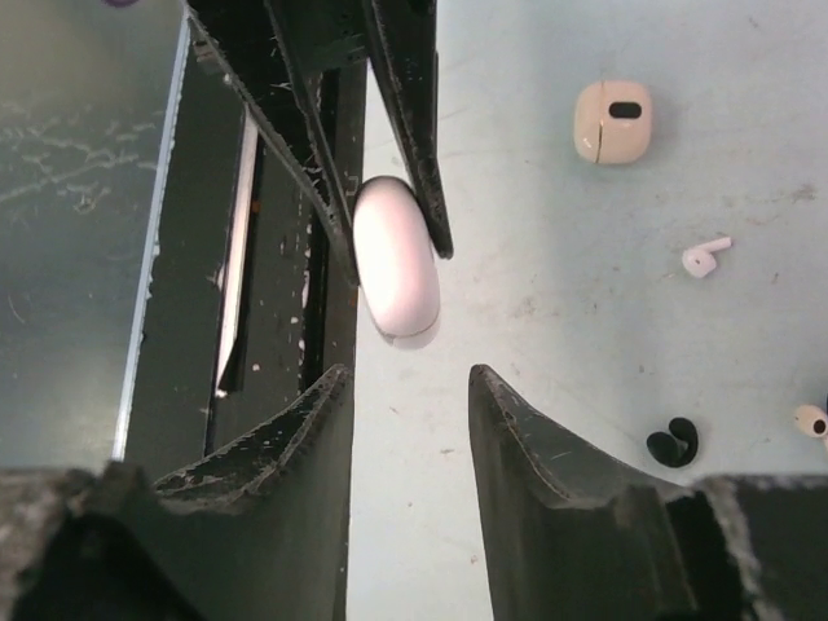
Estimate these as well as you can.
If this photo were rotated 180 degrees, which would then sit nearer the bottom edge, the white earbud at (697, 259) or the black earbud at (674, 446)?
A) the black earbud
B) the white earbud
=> B
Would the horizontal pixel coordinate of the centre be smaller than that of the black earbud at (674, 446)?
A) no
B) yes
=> B
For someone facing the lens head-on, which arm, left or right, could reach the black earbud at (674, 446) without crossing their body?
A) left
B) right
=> A
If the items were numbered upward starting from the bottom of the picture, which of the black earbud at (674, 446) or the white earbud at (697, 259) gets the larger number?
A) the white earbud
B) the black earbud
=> A
